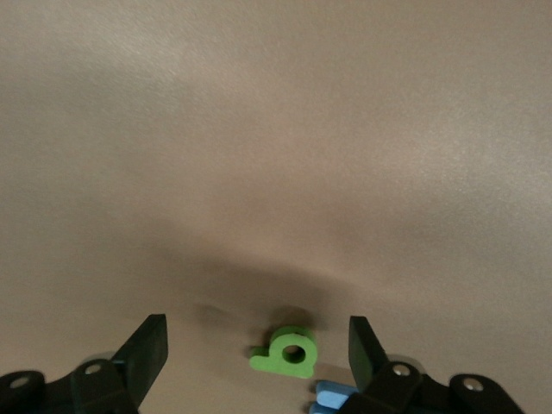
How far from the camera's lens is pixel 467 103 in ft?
0.47

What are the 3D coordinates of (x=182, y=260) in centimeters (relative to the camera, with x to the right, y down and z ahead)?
(-4.8, 2.5, 16.5)

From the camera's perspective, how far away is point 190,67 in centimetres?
14.6

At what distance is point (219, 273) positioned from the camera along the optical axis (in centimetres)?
16.5

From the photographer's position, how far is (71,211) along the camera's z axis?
163 mm

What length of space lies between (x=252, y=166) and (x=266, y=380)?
0.11 m

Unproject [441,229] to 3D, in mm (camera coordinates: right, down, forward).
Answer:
(75, 9, 155)

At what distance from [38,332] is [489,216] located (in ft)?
0.77

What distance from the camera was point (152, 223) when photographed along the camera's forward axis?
0.16 metres

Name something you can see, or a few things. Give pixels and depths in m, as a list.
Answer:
- green letter [286, 353]: 0.170 m

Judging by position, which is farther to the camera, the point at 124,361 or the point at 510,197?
the point at 510,197

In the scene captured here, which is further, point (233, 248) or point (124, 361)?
point (233, 248)

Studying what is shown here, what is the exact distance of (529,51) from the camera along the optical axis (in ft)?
0.45

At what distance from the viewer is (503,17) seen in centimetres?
13.5

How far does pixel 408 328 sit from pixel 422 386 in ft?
0.22

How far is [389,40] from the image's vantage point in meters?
0.14

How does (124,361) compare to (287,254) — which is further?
(287,254)

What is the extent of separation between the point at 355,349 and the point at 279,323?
4.5cm
